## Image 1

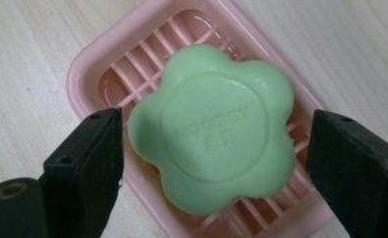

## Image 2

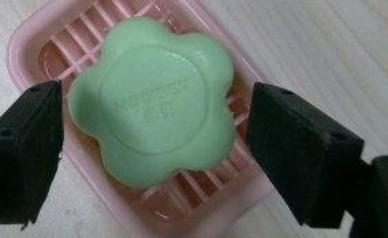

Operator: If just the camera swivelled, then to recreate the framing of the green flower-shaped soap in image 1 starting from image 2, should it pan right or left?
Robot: Left.
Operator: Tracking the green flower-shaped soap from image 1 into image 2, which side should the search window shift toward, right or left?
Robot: Left.
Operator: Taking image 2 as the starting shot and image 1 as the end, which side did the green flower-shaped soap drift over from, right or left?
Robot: Left.
